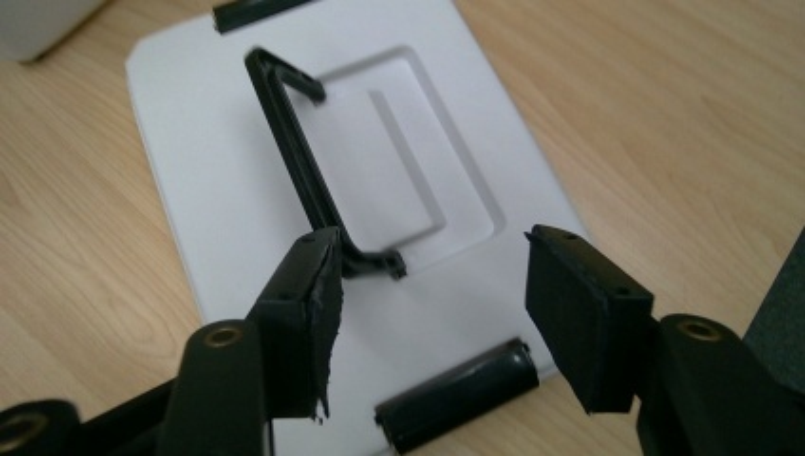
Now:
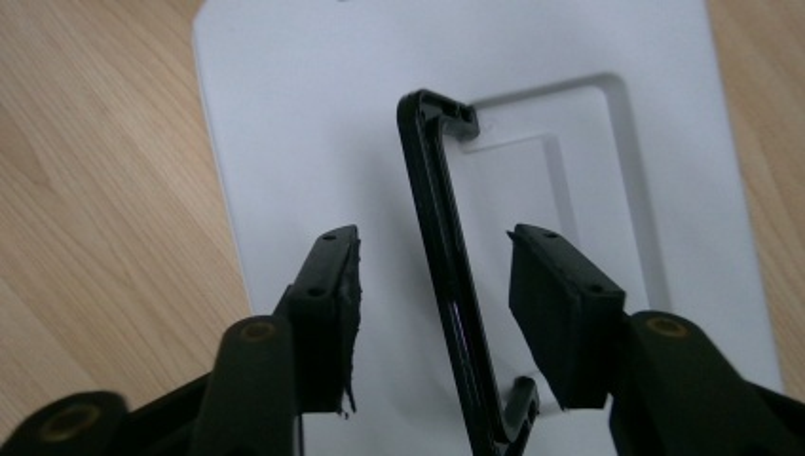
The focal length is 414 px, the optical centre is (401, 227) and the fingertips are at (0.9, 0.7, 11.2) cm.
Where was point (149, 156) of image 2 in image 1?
[98, 169]
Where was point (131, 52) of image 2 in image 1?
[85, 104]
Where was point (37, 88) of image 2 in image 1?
[13, 138]
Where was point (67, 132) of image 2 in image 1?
[34, 162]
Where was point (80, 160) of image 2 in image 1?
[44, 180]
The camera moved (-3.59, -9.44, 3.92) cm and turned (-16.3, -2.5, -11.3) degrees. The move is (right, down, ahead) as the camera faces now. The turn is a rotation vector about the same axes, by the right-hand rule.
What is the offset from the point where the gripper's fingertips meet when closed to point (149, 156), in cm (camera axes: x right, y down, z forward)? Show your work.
Same point in image 1: (98, 169)
Lens distortion: small
Corrected for the turn = (98, 169) rotated by (16.3, 2.5, 11.3) degrees = (125, -19)
Disparity in y = -19 - 156 = -175 px
Pixels from centre = -19 - 227 = -246 px
Depth = (focal length * move down - pixels from centre * move ahead) / disparity = (414 * (-9.44) - (-246) * 3.92) / (-175) = (-3908.16 - (-964.32)) / (-175) = -2943.84 / (-175) = 16.8 cm
Right of the camera = (x - centre x) * depth / focal length = (149 - 401) * 16.8 / 414 = -10.2 cm
Down from the camera = (y - centre y) * depth / focal length = (156 - 227) * 16.8 / 414 = -2.9 cm
From the fingertips = (right, down, depth) - fingertips = (-10.2, -2.9, 16.8) - (0.9, 0.7, 11.2) = (-11.1, -3.6, 5.6) cm
If I closed now, would that point be between the fingertips? no
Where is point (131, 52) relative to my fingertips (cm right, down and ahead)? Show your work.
Same point in image 1: (85, 104)
Lens distortion: small
Corrected for the turn = (85, 104) rotated by (16.3, 2.5, 11.3) degrees = (111, -103)
Disparity in y = -103 - 52 = -155 px
Pixels from centre = -103 - 227 = -330 px
Depth = (focal length * move down - pixels from centre * move ahead) / disparity = (414 * (-9.44) - (-330) * 3.92) / (-155) = (-3908.16 - (-1293.6)) / (-155) = -2614.56 / (-155) = 16.9 cm
Right of the camera = (x - centre x) * depth / focal length = (131 - 401) * 16.9 / 414 = -11.0 cm
Down from the camera = (y - centre y) * depth / focal length = (52 - 227) * 16.9 / 414 = -7.1 cm
From the fingertips = (right, down, depth) - fingertips = (-11.0, -7.1, 16.9) - (0.9, 0.7, 11.2) = (-11.9, -7.8, 5.7) cm
If I closed now, would that point be between the fingertips? no
